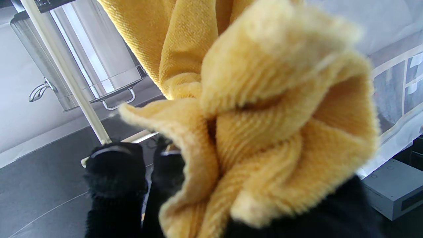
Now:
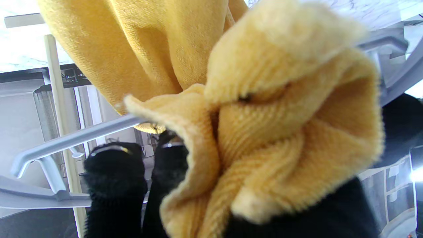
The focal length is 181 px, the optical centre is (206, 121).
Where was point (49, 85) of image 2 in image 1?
[24, 13]
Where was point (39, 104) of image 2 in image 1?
[22, 36]
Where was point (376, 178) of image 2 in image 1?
[396, 71]
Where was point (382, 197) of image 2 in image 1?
[400, 90]
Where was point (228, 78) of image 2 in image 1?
moved
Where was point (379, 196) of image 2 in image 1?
[397, 90]
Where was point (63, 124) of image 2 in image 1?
[41, 26]
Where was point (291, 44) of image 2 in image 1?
moved
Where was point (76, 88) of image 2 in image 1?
[52, 11]
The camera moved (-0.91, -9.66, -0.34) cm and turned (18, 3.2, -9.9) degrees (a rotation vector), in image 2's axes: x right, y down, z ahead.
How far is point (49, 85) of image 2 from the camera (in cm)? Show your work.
In image 1: (24, 13)
Lens distortion: too large to triangulate
Depth: about 45.5 cm
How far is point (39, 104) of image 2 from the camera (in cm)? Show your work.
In image 1: (22, 36)
Lens distortion: too large to triangulate
Depth: about 44.8 cm
